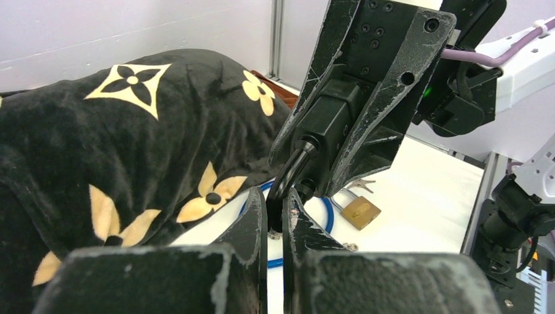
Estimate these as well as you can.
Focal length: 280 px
A string stretched from pixel (190,76) to pixel (328,52) would measure 40.4cm.
Pixel (297,65) appears at a camera distance of 98.0cm.
Pixel (23,82) lies at roughly 48.5cm from the camera.
distance from pixel (440,75) to pixel (83,279) is roughly 29.6cm
The camera is separated from pixel (83,279) by 3.3cm.
Relative to the camera, pixel (190,76) is deeper than pixel (440,75) by 26.3cm.
